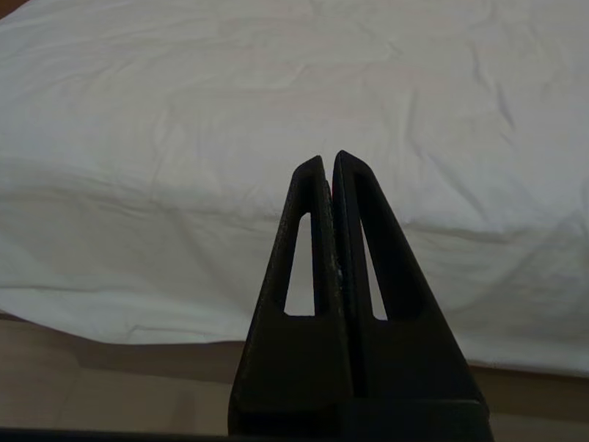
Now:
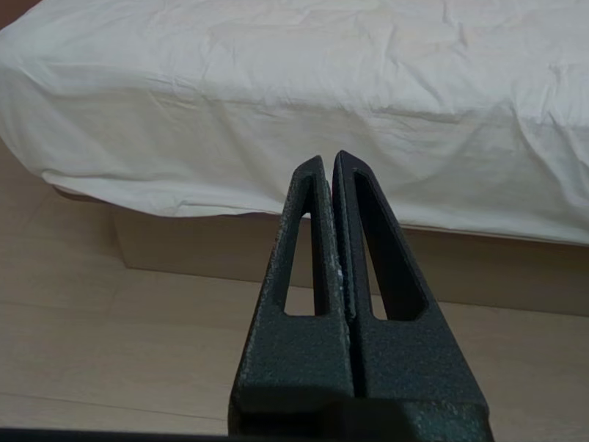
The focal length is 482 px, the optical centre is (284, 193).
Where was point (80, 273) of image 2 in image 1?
[23, 375]
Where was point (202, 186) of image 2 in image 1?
[161, 304]
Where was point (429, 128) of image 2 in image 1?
[467, 248]
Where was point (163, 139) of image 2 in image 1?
[107, 248]
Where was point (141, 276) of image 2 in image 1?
[97, 378]
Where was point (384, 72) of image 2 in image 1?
[405, 168]
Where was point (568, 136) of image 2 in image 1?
out of view
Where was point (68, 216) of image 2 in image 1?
hidden
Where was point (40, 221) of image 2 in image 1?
out of view
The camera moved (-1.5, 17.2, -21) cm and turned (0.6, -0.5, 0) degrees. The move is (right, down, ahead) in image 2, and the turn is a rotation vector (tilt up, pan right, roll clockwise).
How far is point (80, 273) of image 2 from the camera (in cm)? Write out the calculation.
Match in image 1: (23, 375)
Lens distortion: small
Without the rotation = (23, 375) rotated by (-0.6, 0.5, 0) degrees = (27, 380)
Shift in y = 380 - 273 = 107 px
Pixels from centre = 380 - 193 = 187 px
Depth = (focal length · move down - pixels from centre · move ahead) / shift = (482 · 17.2 - 187 · (-21)) / 107 = (8290.4 - (-3927)) / 107 = 12217.4 / 107 = 114.2 cm
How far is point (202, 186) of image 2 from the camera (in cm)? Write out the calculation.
Match in image 1: (161, 304)
Lens distortion: small
Without the rotation = (161, 304) rotated by (-0.6, 0.5, 0) degrees = (165, 309)
Shift in y = 309 - 186 = 123 px
Pixels from centre = 309 - 193 = 116 px
Depth = (focal length · move down - pixels from centre · move ahead) / shift = (482 · 17.2 - 116 · (-21)) / 123 = (8290.4 - (-2436)) / 123 = 10726.4 / 123 = 87.2 cm
